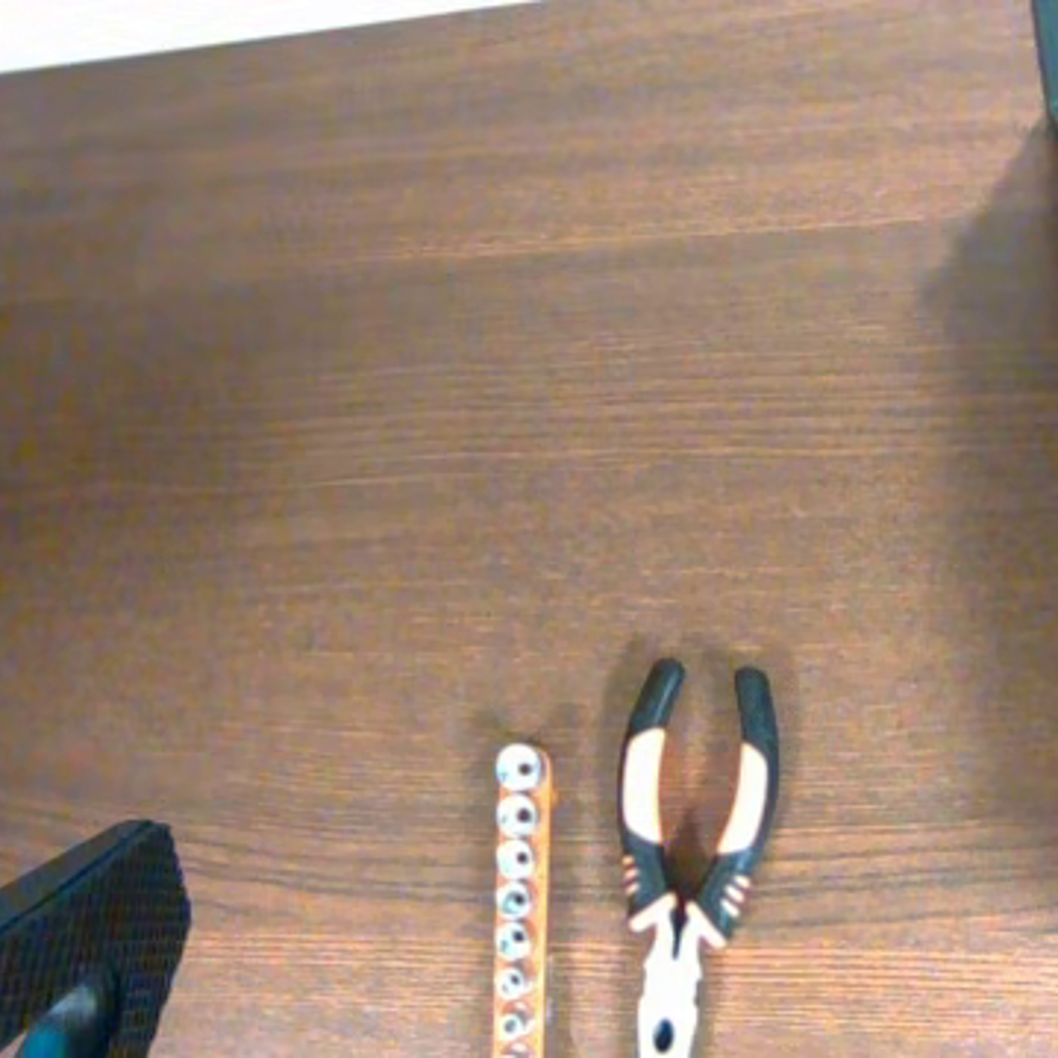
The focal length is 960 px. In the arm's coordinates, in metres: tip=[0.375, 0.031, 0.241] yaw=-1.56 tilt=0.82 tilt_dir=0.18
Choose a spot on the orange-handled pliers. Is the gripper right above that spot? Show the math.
Orange-handled pliers: pixel (689, 921)
Where the gripper would land: (752, 872)
Error right in the image ≈ -0.022 m
Error up in the image ≈ -0.016 m
Image right, in the arm's axes = (cos(yaw), sin(yaw)) = (cos(-1.56), sin(-1.56)) = (0.011, -1.000)
Image up, in the arm's axes = (-sin(yaw), cos(yaw)) = (1.000, 0.011)
Move = error right × image right + error up × image up = -0.022 × (0.011, -1.000) + (-0.016) × (1.000, 0.011) = (-0.016, 0.022) m
Target = tip + move = (0.375, 0.031) + (-0.016, 0.022) = (0.359, 0.053) m
Length of the move = √((-0.016)² + 0.022²) = 0.027 m
Lined up (within 0.02 m)? 0.027 ≥ 0.02, so no
